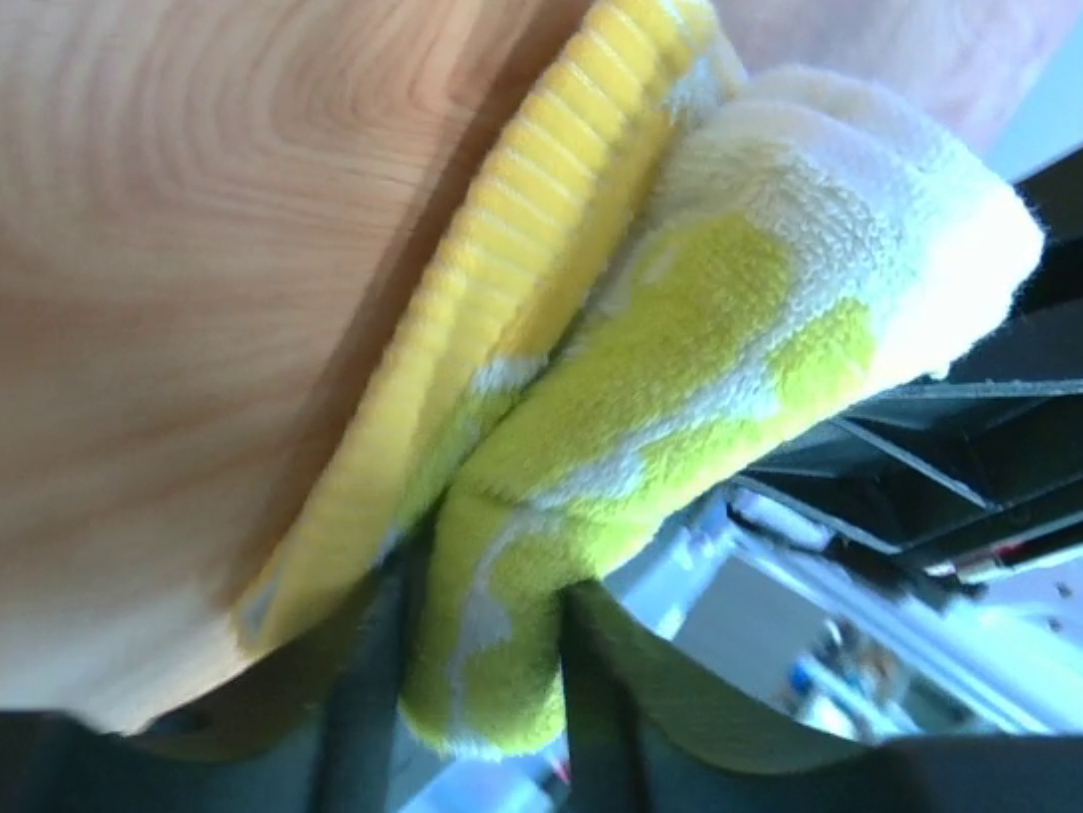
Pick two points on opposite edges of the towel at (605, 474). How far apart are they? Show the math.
Physical size ≈ 12.4 cm
Opposite edges: (443, 749), (841, 77)
Size in pixels = √((841 − 443)² + (749 − 77)²) = 781 px
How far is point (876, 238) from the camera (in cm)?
10.2
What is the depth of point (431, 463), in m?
0.123
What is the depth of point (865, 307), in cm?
10.5
